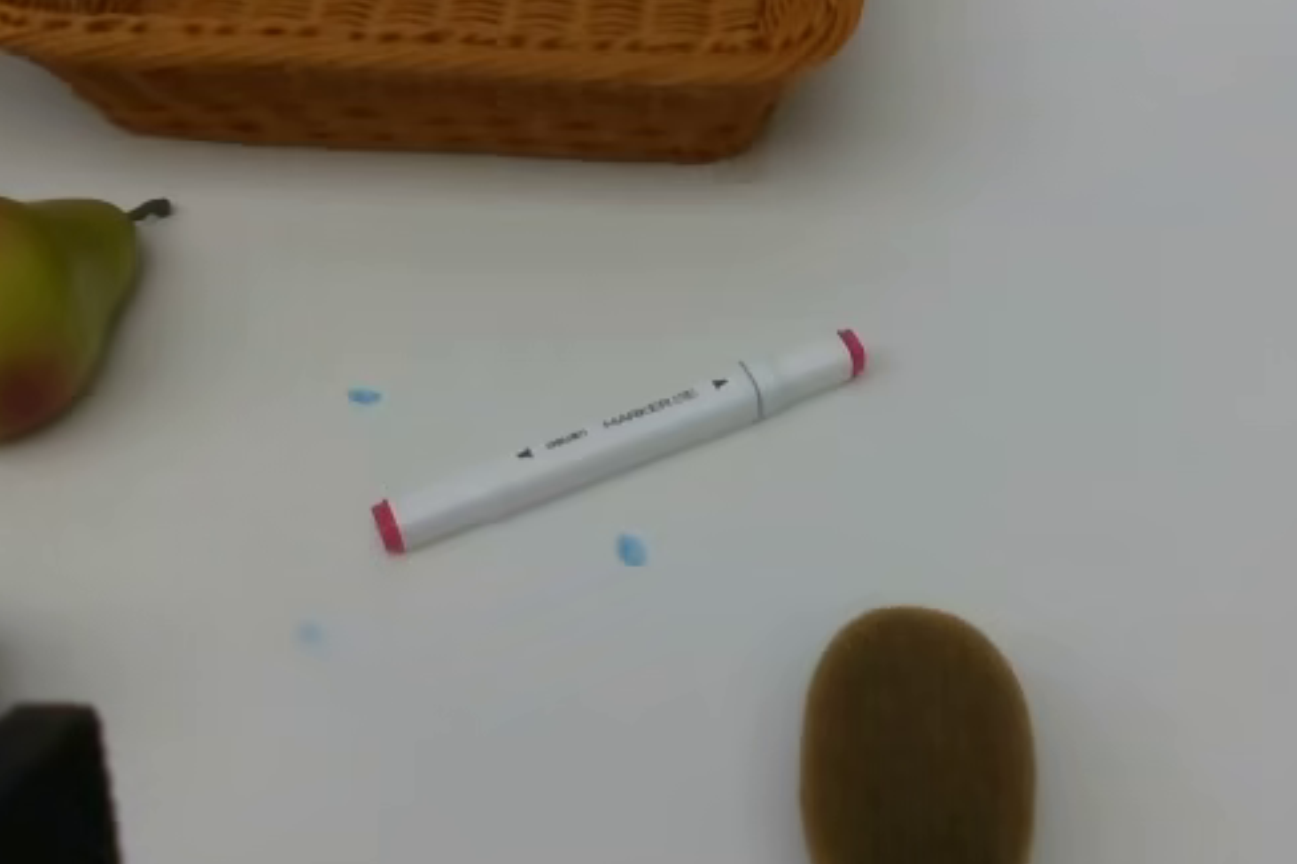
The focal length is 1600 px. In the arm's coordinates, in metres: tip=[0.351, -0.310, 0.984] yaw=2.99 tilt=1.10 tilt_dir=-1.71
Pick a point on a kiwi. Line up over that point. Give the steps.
Kiwi: at (918, 769)
Spot straight below the gripper: below the image
Gap right in the image ~ 0.043 m
Gap up in the image ~ 0.109 m
Image right, in the arm's axes = (cos(yaw), sin(yaw)) = (cos(2.99), sin(2.99)) = (-0.989, 0.151)
Image up, in the arm's axes = (-sin(yaw), cos(yaw)) = (-0.151, -0.989)
Move = gap right * image right + gap up * image up = 0.043 * (-0.989, 0.151) + 0.109 * (-0.151, -0.989) = (-0.059, -0.101) m
Goal = tip + move = (0.351, -0.310) + (-0.059, -0.101) = (0.292, -0.411) m
Distance to move = sqrt((-0.059)**2 + (-0.101)**2) = 0.117 m
Lined up before moving (within 0.02 m)? 0.117 >= 0.02, so no
